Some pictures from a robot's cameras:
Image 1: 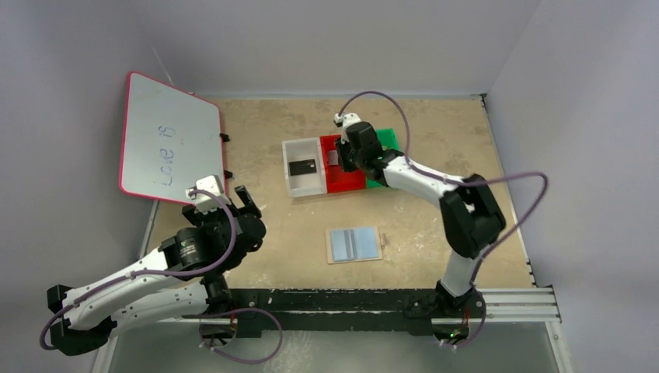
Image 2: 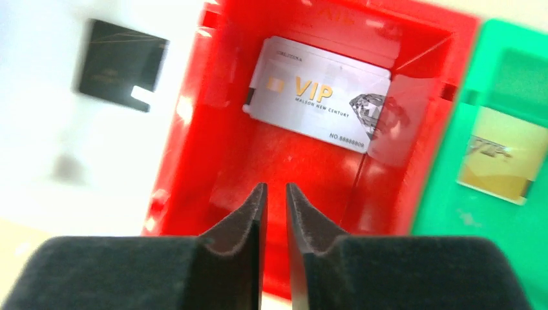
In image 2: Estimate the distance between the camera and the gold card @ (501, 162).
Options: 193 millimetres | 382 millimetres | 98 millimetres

193 millimetres

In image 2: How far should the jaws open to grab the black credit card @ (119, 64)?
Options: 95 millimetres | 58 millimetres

58 millimetres

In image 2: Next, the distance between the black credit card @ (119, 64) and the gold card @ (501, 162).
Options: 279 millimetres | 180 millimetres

279 millimetres

